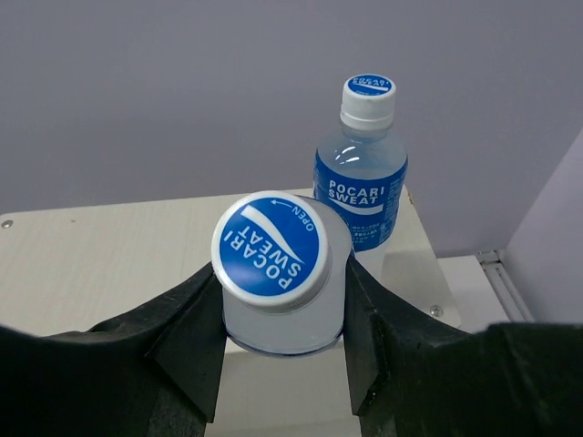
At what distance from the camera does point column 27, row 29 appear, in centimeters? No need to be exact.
40
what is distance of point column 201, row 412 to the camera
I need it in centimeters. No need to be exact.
10
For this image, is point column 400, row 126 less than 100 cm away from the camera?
yes
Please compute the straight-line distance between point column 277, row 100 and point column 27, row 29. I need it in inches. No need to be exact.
12
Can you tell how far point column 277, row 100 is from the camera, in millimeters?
493
